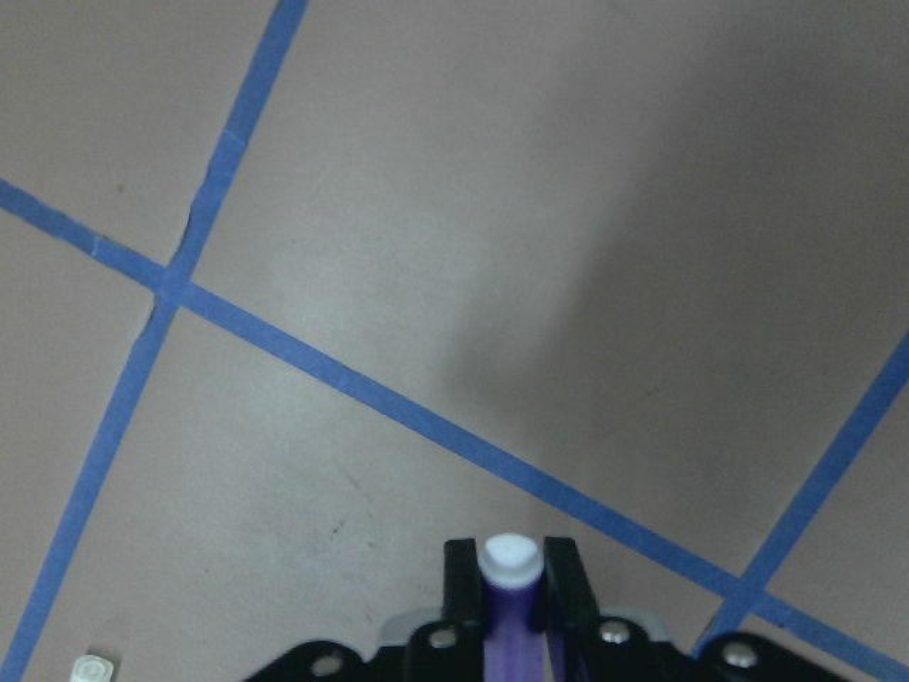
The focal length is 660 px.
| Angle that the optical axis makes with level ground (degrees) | 78 |
